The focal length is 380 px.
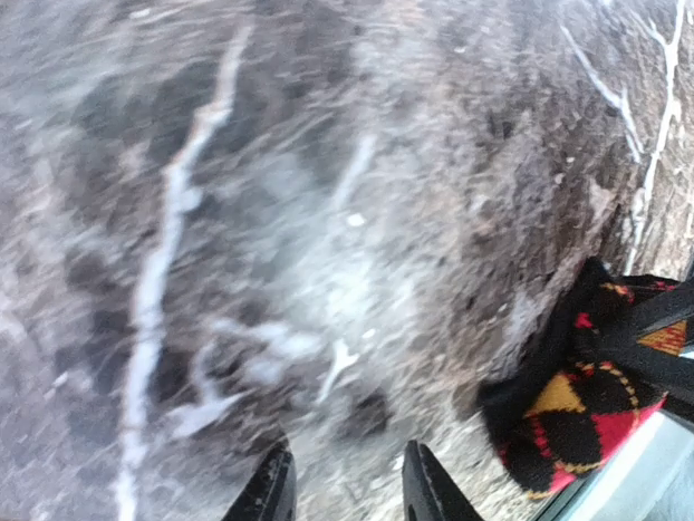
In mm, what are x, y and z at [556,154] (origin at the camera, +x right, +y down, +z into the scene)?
(65, -33, 103)

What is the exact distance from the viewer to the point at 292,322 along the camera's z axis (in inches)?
3.36

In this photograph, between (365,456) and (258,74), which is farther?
(365,456)

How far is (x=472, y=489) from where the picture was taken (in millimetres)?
134

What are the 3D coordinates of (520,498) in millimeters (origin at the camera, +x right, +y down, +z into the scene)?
(89, 121, 156)

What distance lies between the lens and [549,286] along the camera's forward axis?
0.116 metres

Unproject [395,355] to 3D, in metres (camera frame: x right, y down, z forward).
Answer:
(0.013, 0.025, 0.099)

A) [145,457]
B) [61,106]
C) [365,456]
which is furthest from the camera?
[365,456]

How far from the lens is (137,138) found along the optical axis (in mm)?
64

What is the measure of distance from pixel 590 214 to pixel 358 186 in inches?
3.57

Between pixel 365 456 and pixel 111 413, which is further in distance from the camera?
pixel 365 456

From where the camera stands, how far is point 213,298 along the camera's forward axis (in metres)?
0.077

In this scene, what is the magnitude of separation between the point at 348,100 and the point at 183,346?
64 mm

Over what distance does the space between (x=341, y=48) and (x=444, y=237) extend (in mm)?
52

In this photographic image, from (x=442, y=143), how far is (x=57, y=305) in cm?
9.5

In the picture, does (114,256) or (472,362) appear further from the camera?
(472,362)

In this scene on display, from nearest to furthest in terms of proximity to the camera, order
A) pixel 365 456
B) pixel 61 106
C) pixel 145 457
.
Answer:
1. pixel 61 106
2. pixel 145 457
3. pixel 365 456

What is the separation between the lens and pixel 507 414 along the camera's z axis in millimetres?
118

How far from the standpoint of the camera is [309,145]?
0.077 metres

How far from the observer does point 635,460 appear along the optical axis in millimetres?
222

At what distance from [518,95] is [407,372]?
0.083 meters

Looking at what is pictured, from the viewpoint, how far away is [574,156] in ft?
0.351

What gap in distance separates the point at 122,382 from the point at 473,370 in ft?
0.323
